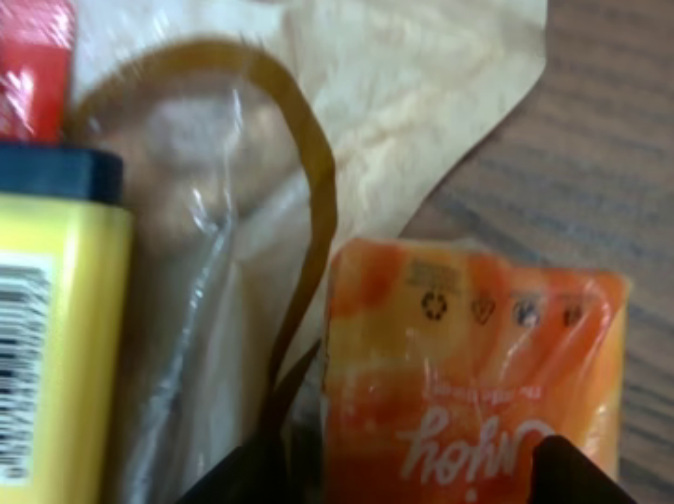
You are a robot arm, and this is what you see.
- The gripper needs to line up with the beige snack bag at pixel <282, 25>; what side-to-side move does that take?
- It's 2.1 centimetres left.
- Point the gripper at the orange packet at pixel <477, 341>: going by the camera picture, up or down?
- Up, in the image.
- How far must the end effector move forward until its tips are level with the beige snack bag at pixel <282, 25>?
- Something like 2.8 centimetres.
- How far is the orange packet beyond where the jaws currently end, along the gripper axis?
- Around 0.6 centimetres forward.
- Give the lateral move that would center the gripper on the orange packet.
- Best guess: 1.0 centimetres right.
